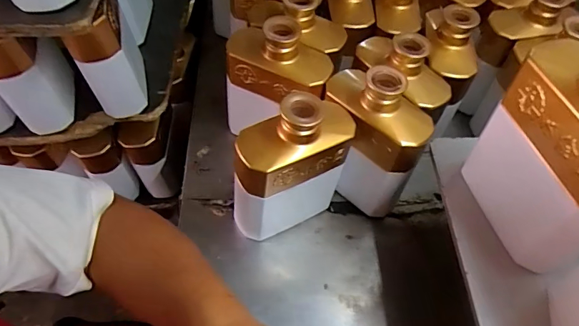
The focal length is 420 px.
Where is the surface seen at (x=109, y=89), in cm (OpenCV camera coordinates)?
(-21.1, -8.6, 49.0)

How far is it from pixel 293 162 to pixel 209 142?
0.699 feet

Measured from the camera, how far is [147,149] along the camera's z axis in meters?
0.59

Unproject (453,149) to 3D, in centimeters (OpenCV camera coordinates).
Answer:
(15.9, -1.4, 40.7)

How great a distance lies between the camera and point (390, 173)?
1.356 ft

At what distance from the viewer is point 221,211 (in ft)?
1.57

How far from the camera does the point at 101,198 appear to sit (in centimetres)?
32.5

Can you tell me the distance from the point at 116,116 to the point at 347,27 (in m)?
0.30

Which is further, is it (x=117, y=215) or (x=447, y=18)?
(x=447, y=18)

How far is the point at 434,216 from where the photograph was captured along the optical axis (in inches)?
19.18

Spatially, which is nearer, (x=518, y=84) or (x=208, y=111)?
(x=518, y=84)

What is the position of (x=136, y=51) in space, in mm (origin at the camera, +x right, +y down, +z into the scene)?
(-207, -152, 569)

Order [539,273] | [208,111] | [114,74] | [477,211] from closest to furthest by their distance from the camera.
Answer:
[539,273]
[477,211]
[114,74]
[208,111]

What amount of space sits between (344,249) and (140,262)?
0.24m

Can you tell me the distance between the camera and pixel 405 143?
0.38 meters

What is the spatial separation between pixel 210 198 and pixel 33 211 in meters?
0.22

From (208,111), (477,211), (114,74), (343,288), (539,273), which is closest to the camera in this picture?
(539,273)

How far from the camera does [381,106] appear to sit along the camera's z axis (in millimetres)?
388

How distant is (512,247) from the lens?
12.97 inches

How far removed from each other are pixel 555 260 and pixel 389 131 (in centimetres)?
16.3

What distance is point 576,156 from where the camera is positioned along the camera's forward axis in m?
0.25

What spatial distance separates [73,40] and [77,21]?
0.308ft

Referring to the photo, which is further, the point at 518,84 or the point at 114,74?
the point at 114,74
